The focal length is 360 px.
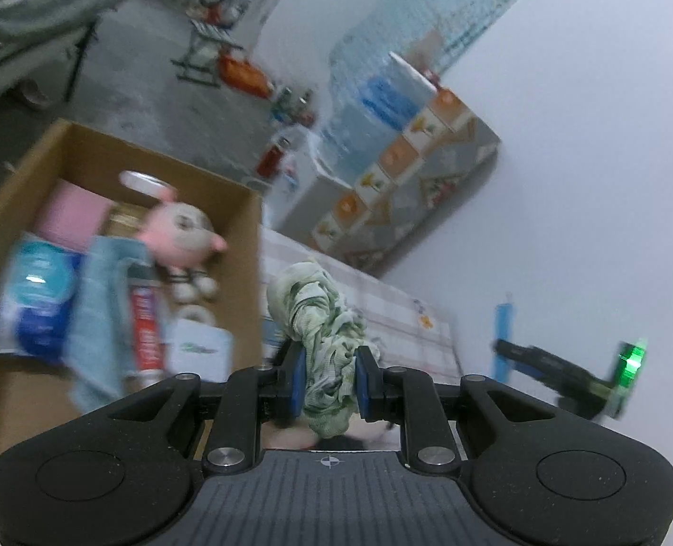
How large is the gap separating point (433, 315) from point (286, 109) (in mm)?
1783

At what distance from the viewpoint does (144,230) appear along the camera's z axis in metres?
0.377

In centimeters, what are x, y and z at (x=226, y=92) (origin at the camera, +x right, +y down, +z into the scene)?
(-63.8, -105.5, 181.5)

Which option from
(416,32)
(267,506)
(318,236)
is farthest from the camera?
(416,32)

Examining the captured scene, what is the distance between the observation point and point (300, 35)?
6.536ft

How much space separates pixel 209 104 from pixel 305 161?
0.907 m

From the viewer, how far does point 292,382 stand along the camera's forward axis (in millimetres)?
104

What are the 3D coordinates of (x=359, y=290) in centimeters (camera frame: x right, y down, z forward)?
(4.0, 3.1, 63.1)

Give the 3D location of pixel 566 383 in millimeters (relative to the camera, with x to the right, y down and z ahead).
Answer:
(254, 122, 319)

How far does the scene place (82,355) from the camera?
0.261 metres

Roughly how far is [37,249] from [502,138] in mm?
970

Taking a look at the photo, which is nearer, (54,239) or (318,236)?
(54,239)

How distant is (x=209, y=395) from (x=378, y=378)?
5.1 centimetres

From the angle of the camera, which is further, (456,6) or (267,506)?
(456,6)

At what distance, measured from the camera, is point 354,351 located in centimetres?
13.4

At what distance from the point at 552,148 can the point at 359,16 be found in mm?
1905

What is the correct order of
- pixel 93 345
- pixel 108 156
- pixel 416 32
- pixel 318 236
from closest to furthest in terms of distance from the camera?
pixel 93 345
pixel 108 156
pixel 318 236
pixel 416 32

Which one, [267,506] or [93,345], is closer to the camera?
[267,506]

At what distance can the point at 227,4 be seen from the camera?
7.472ft

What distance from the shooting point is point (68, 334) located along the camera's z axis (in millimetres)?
264

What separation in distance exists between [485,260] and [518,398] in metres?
0.731

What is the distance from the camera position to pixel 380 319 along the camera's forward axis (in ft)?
2.046

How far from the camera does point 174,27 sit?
2036 millimetres
